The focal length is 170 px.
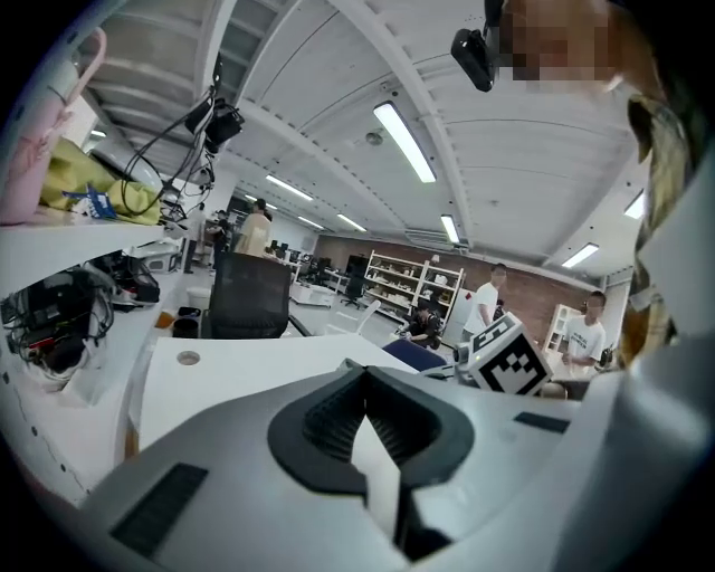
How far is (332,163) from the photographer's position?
2.60 meters

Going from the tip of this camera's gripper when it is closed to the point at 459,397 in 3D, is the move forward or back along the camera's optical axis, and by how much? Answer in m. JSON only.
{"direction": "back", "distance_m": 0.050}

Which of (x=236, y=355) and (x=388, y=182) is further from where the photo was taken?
(x=388, y=182)

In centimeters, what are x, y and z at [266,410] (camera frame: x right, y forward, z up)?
(-4.1, 5.8, -5.5)

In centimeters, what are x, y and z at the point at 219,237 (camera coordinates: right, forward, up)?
(-348.0, 338.5, 115.7)

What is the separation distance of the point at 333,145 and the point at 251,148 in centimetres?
192.3

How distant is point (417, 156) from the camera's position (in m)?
1.57

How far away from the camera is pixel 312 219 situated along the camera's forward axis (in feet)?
16.75

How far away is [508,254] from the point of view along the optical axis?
3.50 m

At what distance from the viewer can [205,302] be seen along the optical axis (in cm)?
136.8

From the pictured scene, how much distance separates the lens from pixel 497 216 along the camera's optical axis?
2.45 metres

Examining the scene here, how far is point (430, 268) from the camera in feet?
14.59

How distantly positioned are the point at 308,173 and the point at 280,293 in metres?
3.43

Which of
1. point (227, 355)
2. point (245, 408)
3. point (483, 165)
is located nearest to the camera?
point (245, 408)

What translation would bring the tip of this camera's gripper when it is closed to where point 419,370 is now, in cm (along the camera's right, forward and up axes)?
(26.8, 60.0, -34.9)

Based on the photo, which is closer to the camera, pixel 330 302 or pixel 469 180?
pixel 469 180

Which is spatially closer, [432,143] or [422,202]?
[432,143]

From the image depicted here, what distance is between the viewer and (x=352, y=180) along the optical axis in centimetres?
301.6

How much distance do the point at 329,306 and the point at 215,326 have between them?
137.40 inches

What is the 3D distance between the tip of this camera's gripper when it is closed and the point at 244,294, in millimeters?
1047

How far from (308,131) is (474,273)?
4810mm

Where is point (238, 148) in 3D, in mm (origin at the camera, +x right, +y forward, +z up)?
(-2608, 2547, 2927)

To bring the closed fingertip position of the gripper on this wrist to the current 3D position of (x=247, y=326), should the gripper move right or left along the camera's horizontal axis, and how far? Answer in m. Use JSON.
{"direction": "left", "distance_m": 0.681}

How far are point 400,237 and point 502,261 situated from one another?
115.88 inches

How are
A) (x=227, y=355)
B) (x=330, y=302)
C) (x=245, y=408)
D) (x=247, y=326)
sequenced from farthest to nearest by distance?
(x=330, y=302) > (x=247, y=326) > (x=227, y=355) > (x=245, y=408)

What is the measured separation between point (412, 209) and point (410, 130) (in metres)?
2.48

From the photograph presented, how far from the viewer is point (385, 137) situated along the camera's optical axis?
1.80m
